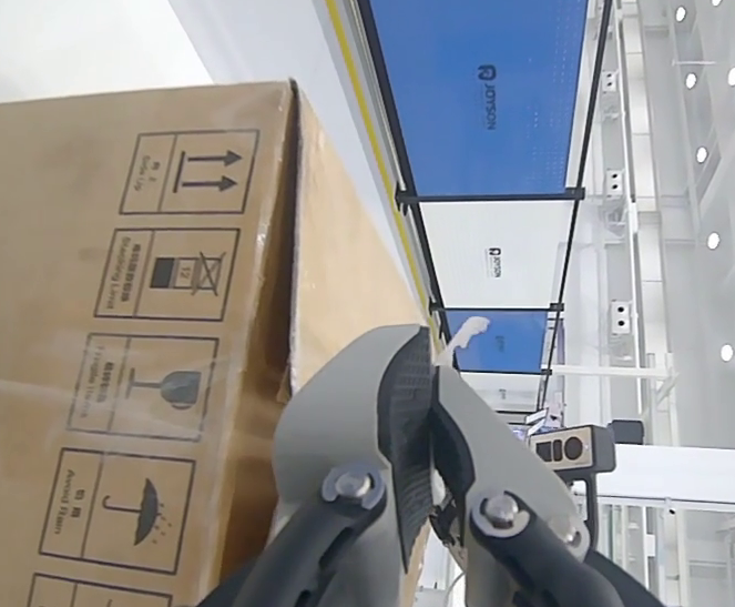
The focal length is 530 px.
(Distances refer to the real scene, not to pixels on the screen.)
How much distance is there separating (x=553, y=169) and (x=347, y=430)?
3237mm

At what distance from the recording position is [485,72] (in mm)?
2605

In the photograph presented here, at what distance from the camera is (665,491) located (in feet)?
13.347

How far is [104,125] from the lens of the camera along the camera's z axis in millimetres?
222

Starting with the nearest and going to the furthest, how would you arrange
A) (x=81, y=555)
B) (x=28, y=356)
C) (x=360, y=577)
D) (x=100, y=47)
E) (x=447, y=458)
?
(x=360, y=577) → (x=447, y=458) → (x=81, y=555) → (x=28, y=356) → (x=100, y=47)

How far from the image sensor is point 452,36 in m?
2.480

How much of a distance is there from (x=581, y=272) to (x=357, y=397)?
645.2 cm

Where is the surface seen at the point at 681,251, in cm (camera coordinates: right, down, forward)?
(376.6, -65.2, 609.4)

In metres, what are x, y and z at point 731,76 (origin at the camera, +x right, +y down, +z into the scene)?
(4.125, -2.629, 5.825)

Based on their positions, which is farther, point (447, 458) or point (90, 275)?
point (90, 275)

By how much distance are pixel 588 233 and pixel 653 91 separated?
2.228 metres

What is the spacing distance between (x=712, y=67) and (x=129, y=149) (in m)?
7.672

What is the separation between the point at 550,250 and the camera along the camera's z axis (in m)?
3.671

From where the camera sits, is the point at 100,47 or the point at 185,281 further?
the point at 100,47

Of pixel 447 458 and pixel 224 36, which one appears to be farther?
pixel 224 36

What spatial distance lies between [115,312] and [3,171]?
89 mm

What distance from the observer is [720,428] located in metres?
5.306

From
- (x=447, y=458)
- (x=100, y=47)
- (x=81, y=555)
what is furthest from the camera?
(x=100, y=47)

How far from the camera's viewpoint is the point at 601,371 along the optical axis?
228.41 inches

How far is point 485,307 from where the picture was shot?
4.379 m

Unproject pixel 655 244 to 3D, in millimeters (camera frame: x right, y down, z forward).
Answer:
(3493, -735, 6204)

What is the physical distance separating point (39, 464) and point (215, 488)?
0.209 ft

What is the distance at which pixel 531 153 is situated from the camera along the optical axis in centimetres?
297.8
